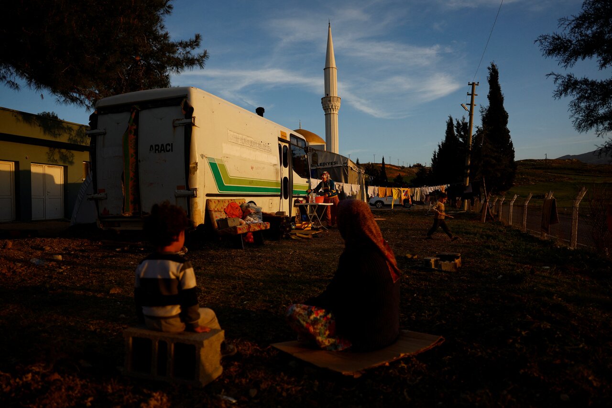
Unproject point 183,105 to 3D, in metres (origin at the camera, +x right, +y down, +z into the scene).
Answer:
(-2.34, -1.87, 7.46)

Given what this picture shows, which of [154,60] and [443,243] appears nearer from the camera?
[443,243]

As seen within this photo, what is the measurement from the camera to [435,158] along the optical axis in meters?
57.7

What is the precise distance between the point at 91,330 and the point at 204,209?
4.29 meters

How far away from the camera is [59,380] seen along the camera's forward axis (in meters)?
2.74

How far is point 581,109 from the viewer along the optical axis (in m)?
16.9

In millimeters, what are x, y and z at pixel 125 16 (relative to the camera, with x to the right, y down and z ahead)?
(-4865, -5039, 10531)

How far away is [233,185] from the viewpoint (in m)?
8.74

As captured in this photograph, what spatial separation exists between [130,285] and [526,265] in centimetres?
674

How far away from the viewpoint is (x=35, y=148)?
50.7 feet

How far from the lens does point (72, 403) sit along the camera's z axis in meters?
2.50

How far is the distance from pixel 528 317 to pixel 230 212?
6191mm

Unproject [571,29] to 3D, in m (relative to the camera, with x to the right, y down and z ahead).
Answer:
(11.60, -7.60, 17.06)

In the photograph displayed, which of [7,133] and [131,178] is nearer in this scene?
[131,178]

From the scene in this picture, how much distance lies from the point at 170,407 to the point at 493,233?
42.0 ft

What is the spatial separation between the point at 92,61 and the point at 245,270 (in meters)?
6.81

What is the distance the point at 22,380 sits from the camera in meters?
2.72

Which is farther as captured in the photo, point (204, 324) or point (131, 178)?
point (131, 178)

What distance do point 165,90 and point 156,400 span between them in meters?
6.39

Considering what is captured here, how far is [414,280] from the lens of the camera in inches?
235

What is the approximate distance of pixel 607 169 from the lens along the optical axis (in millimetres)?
77000

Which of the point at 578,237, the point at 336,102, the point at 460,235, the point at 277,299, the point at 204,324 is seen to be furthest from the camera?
the point at 336,102

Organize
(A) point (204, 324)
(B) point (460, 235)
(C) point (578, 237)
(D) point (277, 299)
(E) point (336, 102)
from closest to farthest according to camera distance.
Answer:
(A) point (204, 324), (D) point (277, 299), (C) point (578, 237), (B) point (460, 235), (E) point (336, 102)
